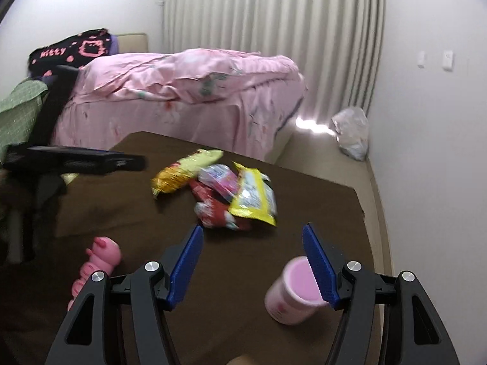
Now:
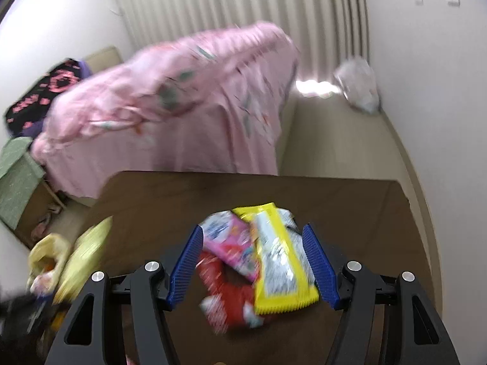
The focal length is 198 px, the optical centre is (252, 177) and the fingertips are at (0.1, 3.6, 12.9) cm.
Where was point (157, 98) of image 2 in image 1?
[199, 84]
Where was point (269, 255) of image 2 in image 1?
[247, 188]
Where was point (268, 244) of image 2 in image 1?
[248, 184]
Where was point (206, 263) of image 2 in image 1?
[203, 188]
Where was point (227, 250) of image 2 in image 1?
[222, 187]
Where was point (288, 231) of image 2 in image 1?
[263, 182]
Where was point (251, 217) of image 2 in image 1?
[242, 170]
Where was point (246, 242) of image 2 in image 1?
[234, 186]
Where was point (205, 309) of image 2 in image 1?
[197, 209]
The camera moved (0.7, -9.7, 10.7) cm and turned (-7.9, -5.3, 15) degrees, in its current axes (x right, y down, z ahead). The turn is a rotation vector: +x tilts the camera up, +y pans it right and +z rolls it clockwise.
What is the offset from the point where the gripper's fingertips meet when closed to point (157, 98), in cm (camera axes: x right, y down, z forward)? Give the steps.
In image 1: (199, 84)
Lens distortion: too large to triangulate
Depth ≈ 25.3 cm
Right of the camera ≈ -14.2 cm
Down from the camera ≈ -11.8 cm
From the fingertips = (right, down, depth) − fingertips = (-14.2, -11.8, 25.3) − (0.1, 3.6, 12.9) = (-14.3, -15.4, 12.4) cm
Between the fingers? no
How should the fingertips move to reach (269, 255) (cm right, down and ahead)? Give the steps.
In image 1: (247, 188)
Lens distortion: small
Corrected for the turn = (247, 188) rotated by (7.9, 5.3, -15) degrees = (265, 159)
Shift in y = 159 − 255 = -96 px
Pixels from centre = 159 − 177 = -18 px
Depth = (focal length × move down − pixels from centre × move ahead) ÷ shift = (198 × (-9.7) − (-18) × 10.7) ÷ (-96) = (-1920.6 − (-192.6)) ÷ (-96) = -1728 ÷ (-96) = 18.0 cm
Right of the camera ≈ 1.6 cm
Down from the camera ≈ 7.5 cm
From the fingertips = (right, down, depth) − fingertips = (1.6, 7.5, 18.0) − (0.1, 3.6, 12.9) = (1.5, 3.9, 5.1) cm
Between the fingers? no
